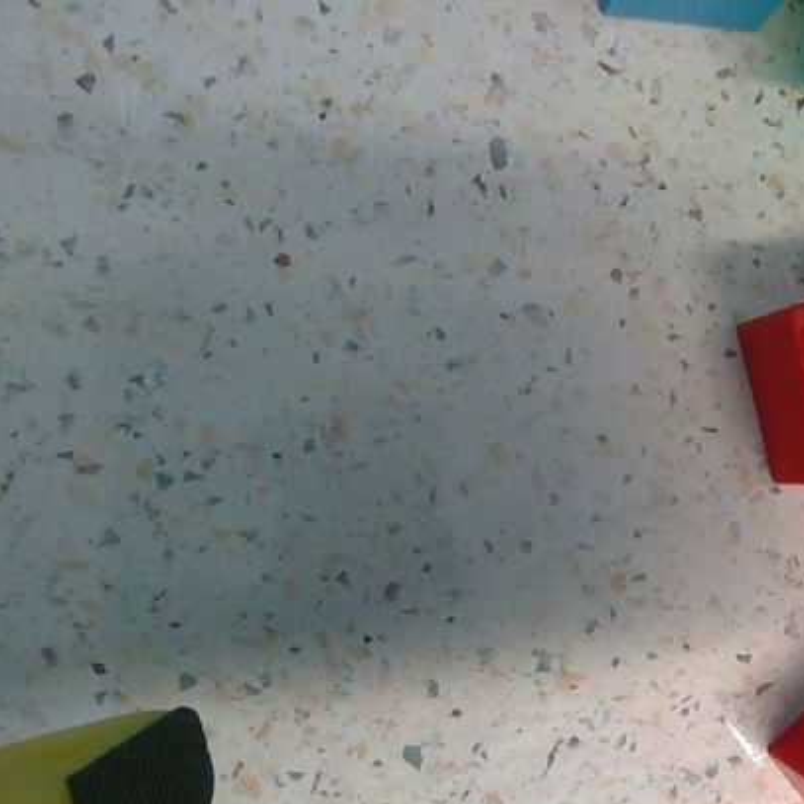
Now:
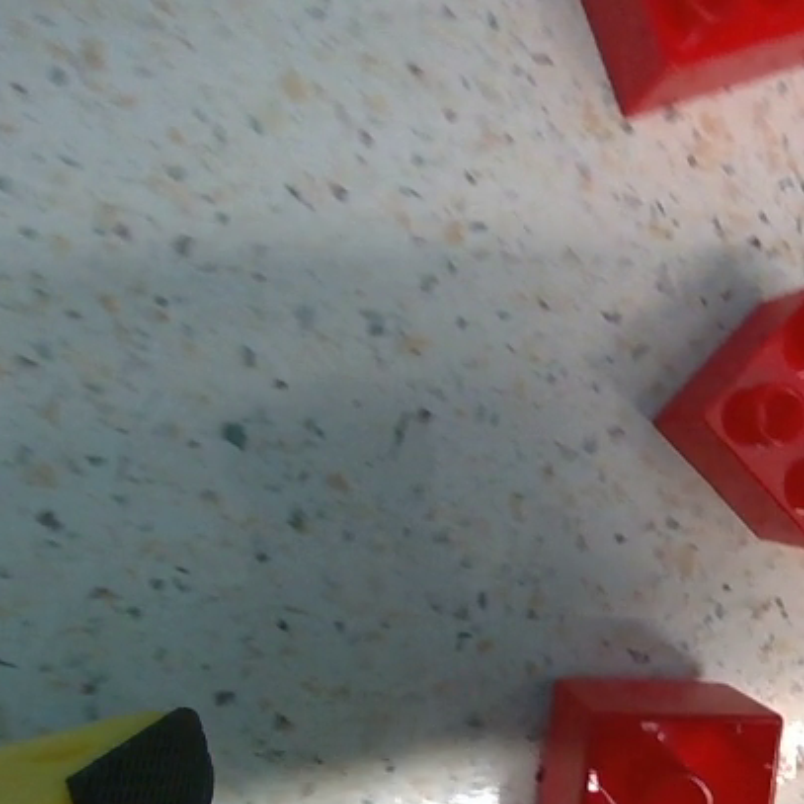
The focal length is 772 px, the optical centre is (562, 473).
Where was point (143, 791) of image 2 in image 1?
on the gripper
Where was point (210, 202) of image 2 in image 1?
[419, 552]
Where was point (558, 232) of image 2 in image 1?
[706, 581]
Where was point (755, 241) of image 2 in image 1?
out of view
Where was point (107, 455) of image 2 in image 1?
[307, 769]
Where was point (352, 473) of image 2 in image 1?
[508, 789]
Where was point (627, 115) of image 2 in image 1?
[778, 481]
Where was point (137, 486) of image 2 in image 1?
[328, 796]
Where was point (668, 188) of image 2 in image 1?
out of view
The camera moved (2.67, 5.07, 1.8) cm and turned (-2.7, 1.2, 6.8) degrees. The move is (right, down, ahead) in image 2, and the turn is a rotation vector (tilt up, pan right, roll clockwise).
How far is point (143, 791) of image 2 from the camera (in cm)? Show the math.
In image 1: it moves with the camera, so can't triangulate
Estimated depth ≈ 8.1 cm
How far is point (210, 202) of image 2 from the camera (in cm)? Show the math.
In image 1: (419, 552)
Lens distortion: small
Corrected for the turn = (419, 552) rotated by (2.7, -1.2, -6.8) degrees = (411, 533)
Shift in y = 533 - 202 = 331 px
Pixels from centre = 533 - 473 = 60 px
Depth = (focal length * move down - pixels from centre * move ahead) / shift = (772 * 5.07 - 60 * 1.8) / 331 = (3914.04 - 108) / 331 = 3806.04 / 331 = 11.5 cm
